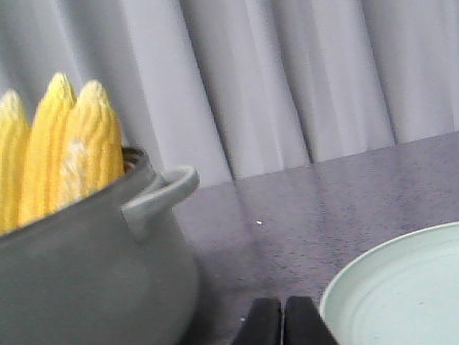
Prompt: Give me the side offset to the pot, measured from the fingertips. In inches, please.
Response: left 4.5 in

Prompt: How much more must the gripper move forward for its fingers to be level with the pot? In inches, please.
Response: 5.9 in

